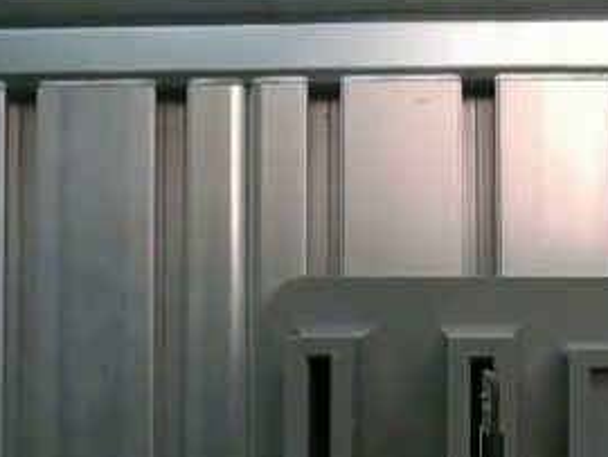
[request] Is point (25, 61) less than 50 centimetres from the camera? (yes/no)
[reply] Yes.
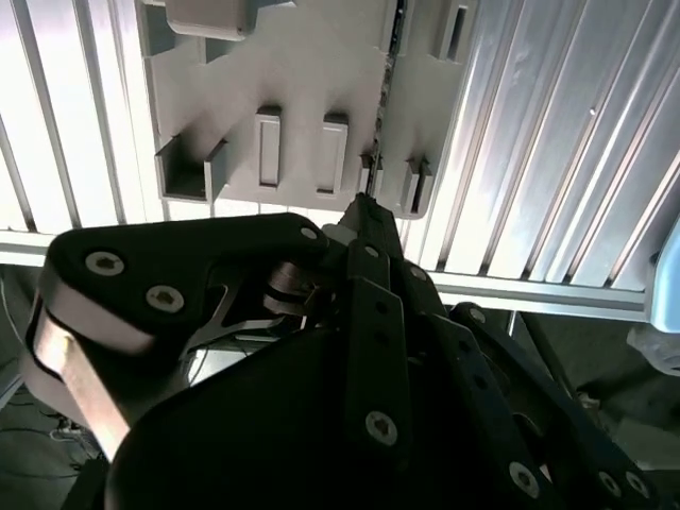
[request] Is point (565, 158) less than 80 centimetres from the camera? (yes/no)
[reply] Yes.
